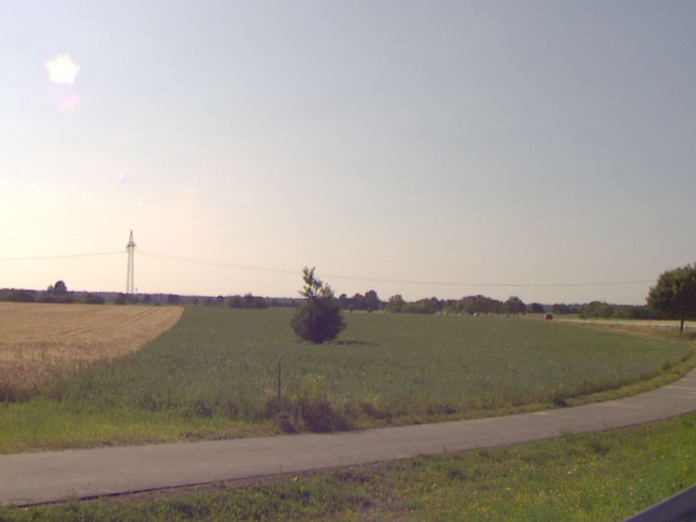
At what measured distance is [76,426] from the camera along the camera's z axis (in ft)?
45.0

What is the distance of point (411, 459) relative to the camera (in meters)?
12.2

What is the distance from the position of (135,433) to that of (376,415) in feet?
23.4

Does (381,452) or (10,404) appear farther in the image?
(10,404)

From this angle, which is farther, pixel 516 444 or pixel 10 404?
pixel 10 404

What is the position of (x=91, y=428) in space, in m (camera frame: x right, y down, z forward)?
(-4.24, 2.68, 13.80)

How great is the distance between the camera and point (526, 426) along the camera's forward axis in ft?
63.6

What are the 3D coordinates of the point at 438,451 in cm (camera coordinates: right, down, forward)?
(140, 290, 1383)

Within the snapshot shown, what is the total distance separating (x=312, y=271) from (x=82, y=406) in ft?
197

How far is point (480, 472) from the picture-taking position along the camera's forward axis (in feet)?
40.9

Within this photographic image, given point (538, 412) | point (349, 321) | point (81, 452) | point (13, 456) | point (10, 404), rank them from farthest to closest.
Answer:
point (349, 321)
point (538, 412)
point (10, 404)
point (81, 452)
point (13, 456)

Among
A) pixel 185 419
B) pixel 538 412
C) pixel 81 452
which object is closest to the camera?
pixel 81 452

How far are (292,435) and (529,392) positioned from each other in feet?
46.3

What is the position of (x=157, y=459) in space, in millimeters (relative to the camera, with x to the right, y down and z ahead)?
(-2526, 2548, 11149)

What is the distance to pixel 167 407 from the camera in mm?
17284

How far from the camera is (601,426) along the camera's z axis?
20200 mm

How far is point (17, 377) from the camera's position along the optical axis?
19.0 metres

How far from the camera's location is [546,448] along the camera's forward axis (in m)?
15.1

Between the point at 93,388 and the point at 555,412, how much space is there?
489 inches

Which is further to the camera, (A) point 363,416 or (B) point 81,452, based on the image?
(A) point 363,416

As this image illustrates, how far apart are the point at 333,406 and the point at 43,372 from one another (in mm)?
7817

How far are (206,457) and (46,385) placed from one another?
28.0 ft

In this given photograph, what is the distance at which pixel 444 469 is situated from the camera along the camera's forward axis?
12.2 m
